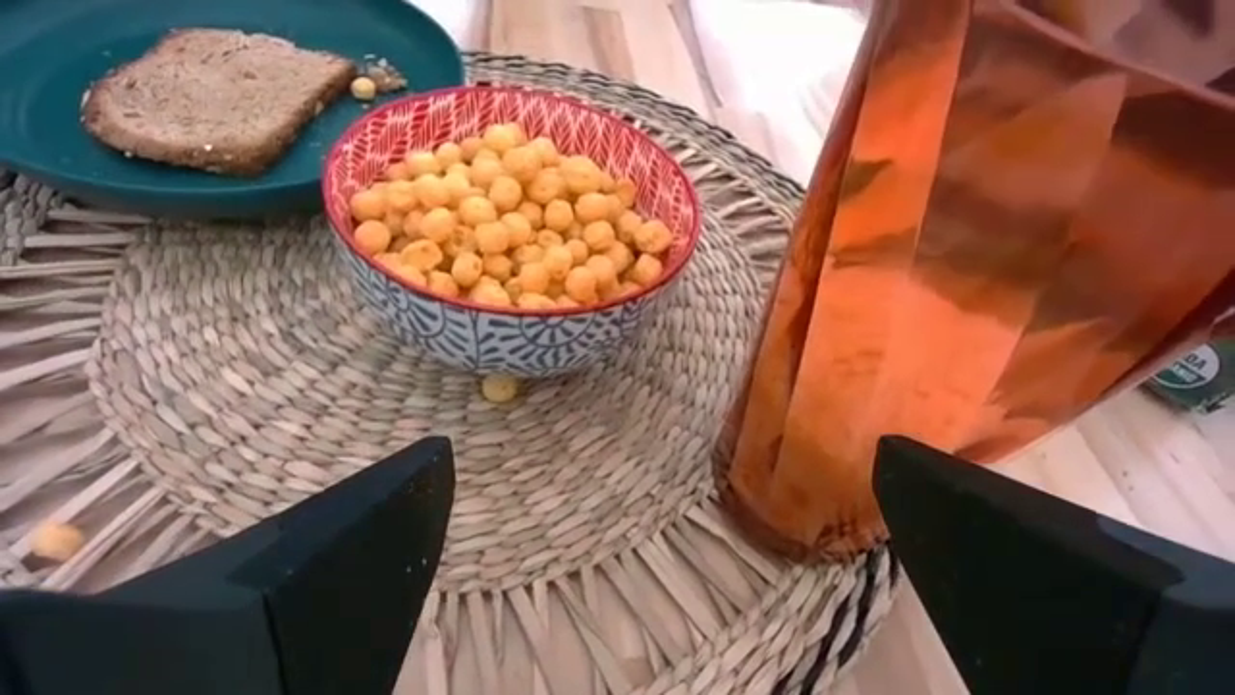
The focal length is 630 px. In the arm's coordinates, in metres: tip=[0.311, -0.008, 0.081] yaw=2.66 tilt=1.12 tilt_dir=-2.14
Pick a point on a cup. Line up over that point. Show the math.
Cup: pixel (985, 271)
Going straight down, the gripper lands at: (595, 635)
Error right in the image ≈ 0.053 m
Error up in the image ≈ 0.028 m
Image right, in the arm's axes = (cos(yaw), sin(yaw)) = (cos(2.66), sin(2.66)) = (-0.886, 0.463)
Image up, in the arm's axes = (-sin(yaw), cos(yaw)) = (-0.463, -0.886)
Move = error right * image right + error up * image up = 0.053 * (-0.886, 0.463) + 0.028 * (-0.463, -0.886) = (-0.060, 0.000) m
New position = tip + move = (0.311, -0.008) + (-0.060, 0.000) = (0.251, -0.008) m
Distance to move = sqrt((-0.060)^2 + 0.000^2) = 0.060 m
Already lined up (within 0.02 m)? 0.060 >= 0.02, so no
